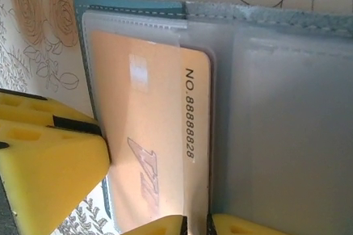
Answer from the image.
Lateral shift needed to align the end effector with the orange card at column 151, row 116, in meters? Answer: left 0.014
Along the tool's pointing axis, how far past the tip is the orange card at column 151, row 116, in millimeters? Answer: 18
